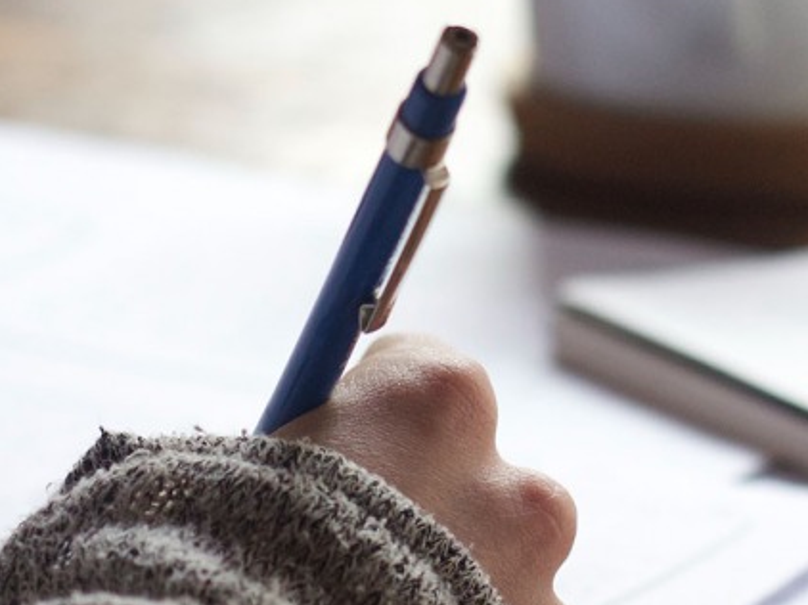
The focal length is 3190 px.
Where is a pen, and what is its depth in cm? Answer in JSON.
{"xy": [378, 232], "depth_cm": 55.2}
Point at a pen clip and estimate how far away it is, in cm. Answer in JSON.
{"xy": [404, 255], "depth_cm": 55.7}
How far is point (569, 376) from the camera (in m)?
0.753
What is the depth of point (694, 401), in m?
0.724
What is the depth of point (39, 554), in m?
0.522
